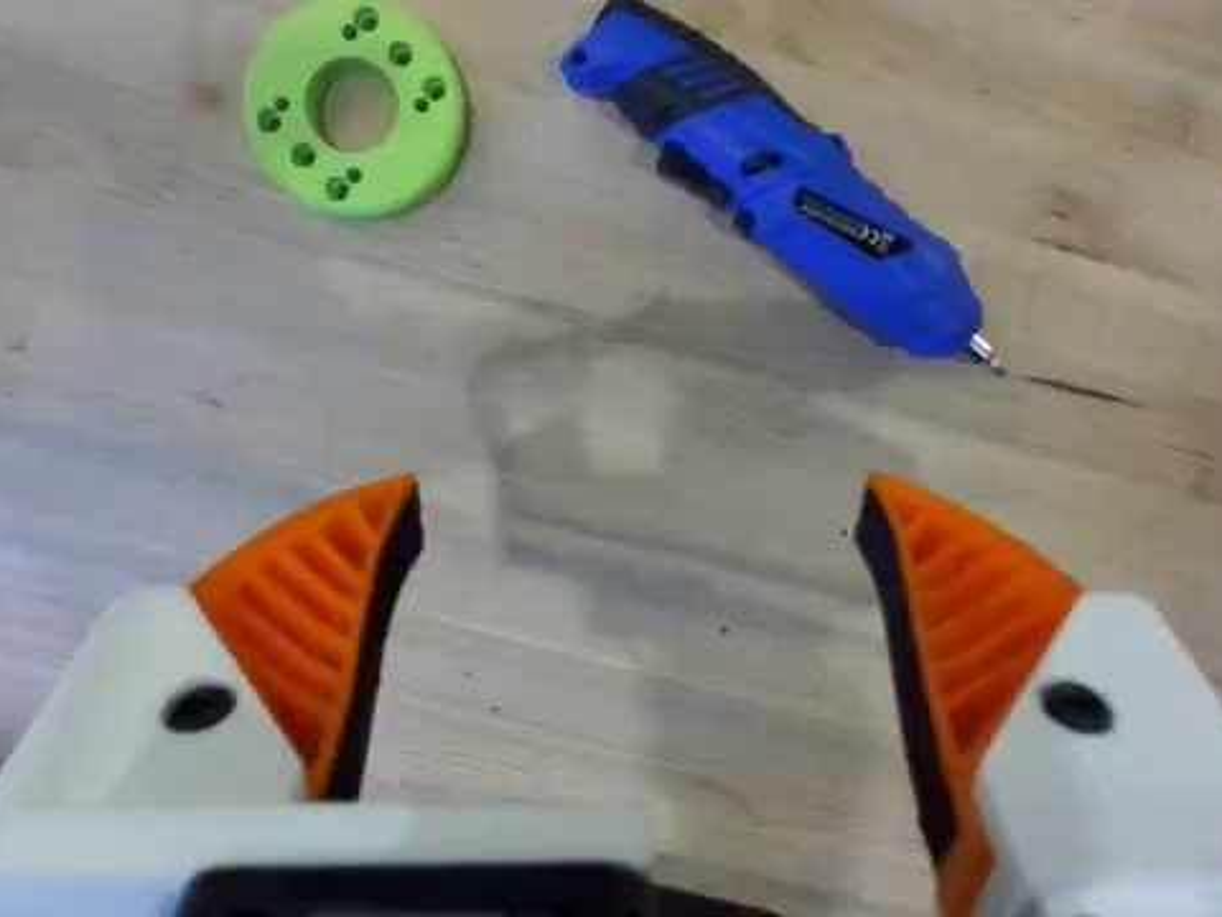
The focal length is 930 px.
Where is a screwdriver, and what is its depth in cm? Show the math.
Pixel: (777, 187)
Endpoints: (754, 246), (841, 139)
Size in the image = sqrt((841 - 754)**2 + (246 - 139)**2) = 138 px
True size ~ 5.7 cm
Distance from the camera = focal length * true size / size in the image = 930 * 5.7 / 138 = 38.4 cm
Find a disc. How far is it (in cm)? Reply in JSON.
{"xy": [355, 103], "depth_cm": 40.2}
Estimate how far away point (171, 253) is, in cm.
40.9
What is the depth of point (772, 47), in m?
0.42
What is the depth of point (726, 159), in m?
0.39
